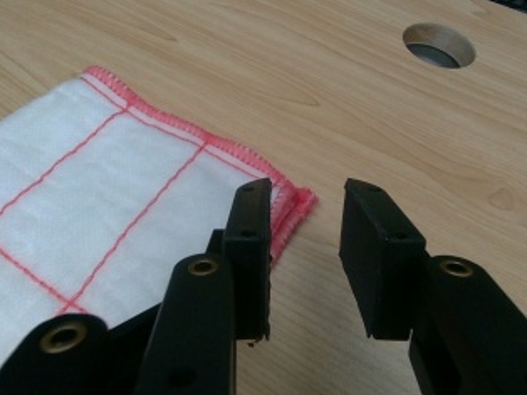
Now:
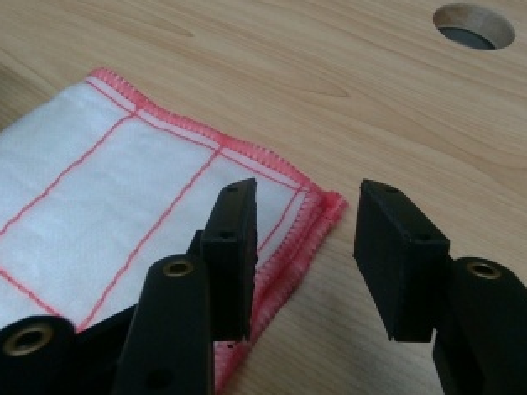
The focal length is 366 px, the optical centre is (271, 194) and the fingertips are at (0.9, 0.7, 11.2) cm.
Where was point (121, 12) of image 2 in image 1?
[113, 13]
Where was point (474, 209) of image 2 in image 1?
[424, 212]
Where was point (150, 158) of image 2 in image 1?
[139, 152]
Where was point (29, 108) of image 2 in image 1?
[18, 101]
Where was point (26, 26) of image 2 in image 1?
[16, 22]
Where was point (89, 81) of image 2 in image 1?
[84, 78]
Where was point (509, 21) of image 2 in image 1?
[471, 42]
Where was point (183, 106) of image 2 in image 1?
[166, 107]
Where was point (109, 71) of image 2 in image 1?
[103, 69]
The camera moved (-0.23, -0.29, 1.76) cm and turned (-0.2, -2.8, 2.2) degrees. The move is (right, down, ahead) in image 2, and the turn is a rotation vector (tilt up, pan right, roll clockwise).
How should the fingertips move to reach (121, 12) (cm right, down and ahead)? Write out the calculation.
In image 1: (113, 13)
Lens distortion: small
Corrected for the turn = (113, 13) rotated by (0.2, 2.8, -2.2) degrees = (127, 21)
Shift in y = 21 - 12 = 9 px, too small to triangulate
Depth ~ 22.2 cm
Right of the camera = (x - centre x) * depth / focal length = (121 - 271) * 22.2 / 366 = -9.1 cm
Down from the camera = (y - centre y) * depth / focal length = (12 - 194) * 22.2 / 366 = -11.0 cm
From the fingertips = (right, down, depth) - fingertips = (-9.1, -11.0, 22.2) - (0.9, 0.7, 11.2) = (-10.0, -11.7, 11.0) cm
Between the fingers? no
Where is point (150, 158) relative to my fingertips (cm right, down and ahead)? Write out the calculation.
In image 1: (139, 152)
Lens distortion: small
Corrected for the turn = (139, 152) rotated by (0.2, 2.8, -2.2) degrees = (157, 156)
Shift in x = 157 - 150 = 7 px, too small to triangulate
Depth ~ 15.8 cm
Right of the camera = (x - centre x) * depth / focal length = (150 - 271) * 15.8 / 366 = -5.2 cm
Down from the camera = (y - centre y) * depth / focal length = (158 - 194) * 15.8 / 366 = -1.6 cm
From the fingertips = (right, down, depth) - fingertips = (-5.2, -1.6, 15.8) - (0.9, 0.7, 11.2) = (-6.1, -2.3, 4.6) cm
Between the fingers? no
